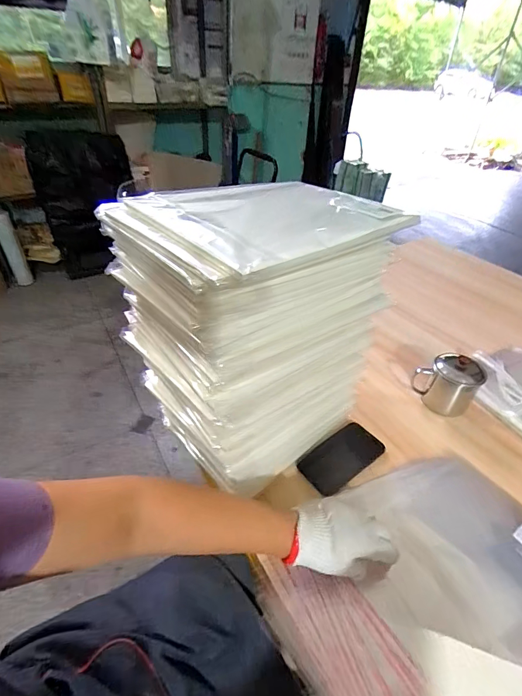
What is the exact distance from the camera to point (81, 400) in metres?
1.776

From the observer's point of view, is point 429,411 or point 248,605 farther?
point 429,411

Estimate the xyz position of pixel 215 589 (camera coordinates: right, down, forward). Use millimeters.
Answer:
(-67, 353, 526)

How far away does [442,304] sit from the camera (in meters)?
0.991

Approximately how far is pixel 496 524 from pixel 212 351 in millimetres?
509

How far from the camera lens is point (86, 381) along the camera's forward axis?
1884 millimetres

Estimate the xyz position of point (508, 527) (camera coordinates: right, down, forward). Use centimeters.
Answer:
(36.1, 26.2, 52.5)

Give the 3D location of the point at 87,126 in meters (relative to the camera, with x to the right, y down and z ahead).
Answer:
(-1.009, -1.288, 2.093)

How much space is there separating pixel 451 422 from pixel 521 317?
472 mm

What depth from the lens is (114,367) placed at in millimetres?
1958

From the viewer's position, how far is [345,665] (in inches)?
15.90

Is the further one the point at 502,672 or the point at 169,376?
the point at 169,376

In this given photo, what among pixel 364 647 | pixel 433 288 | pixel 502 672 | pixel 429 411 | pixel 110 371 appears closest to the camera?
pixel 502 672

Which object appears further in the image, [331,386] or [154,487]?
[331,386]

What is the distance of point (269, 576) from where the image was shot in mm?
466

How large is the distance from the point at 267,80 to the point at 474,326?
2.183 metres

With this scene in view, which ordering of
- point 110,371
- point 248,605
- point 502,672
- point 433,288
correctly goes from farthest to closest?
point 110,371 > point 433,288 > point 248,605 > point 502,672

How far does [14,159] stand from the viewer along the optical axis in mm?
2166

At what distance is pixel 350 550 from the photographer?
0.433 meters

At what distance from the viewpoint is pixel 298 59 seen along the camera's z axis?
2.231 meters

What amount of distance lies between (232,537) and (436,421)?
18.57 inches

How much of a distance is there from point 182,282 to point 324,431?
0.406 meters

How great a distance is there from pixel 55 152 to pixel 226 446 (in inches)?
90.79
